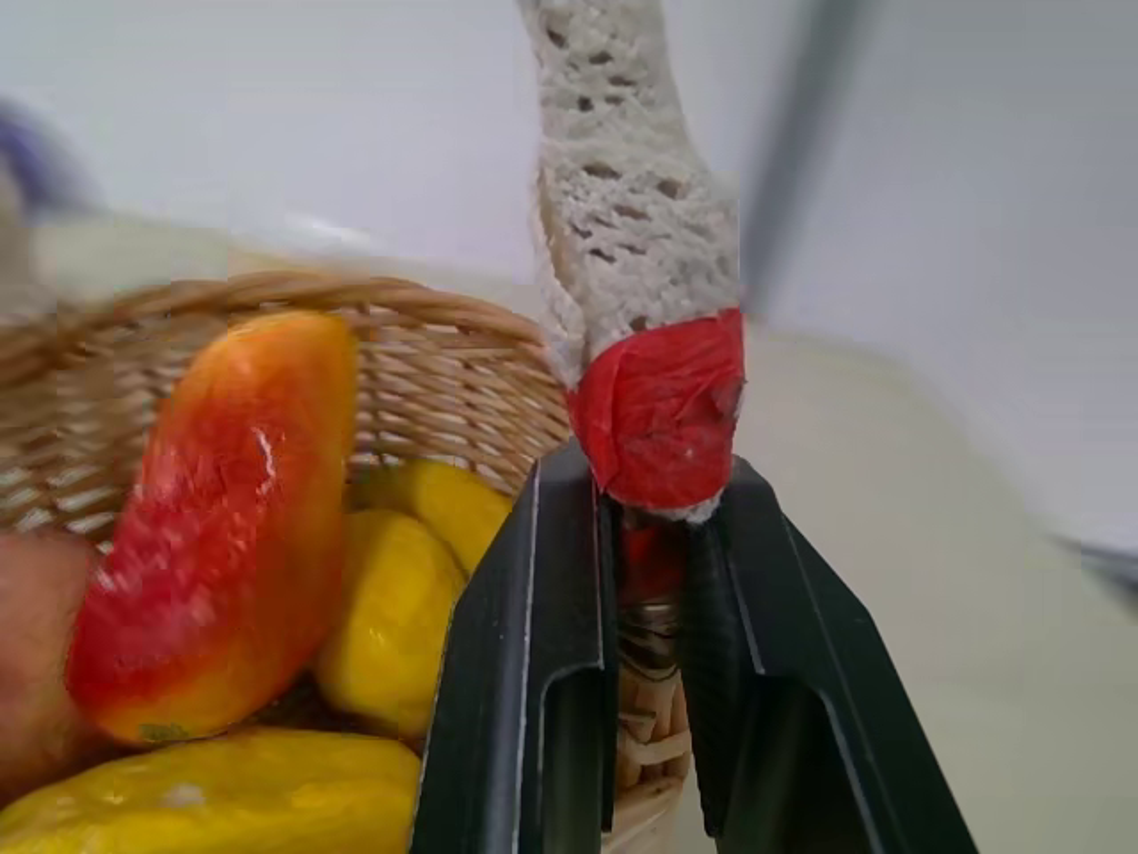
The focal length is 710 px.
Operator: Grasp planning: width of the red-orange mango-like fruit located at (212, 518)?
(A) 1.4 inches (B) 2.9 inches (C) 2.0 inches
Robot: C
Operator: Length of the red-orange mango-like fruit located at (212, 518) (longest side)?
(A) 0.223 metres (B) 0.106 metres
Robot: B
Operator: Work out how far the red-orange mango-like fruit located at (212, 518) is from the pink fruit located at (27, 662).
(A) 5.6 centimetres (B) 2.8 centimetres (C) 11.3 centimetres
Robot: A
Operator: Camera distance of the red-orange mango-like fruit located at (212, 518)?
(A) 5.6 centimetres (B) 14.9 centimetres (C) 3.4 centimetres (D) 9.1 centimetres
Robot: B
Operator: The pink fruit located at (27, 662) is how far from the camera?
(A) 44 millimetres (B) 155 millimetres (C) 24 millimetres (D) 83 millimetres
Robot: B
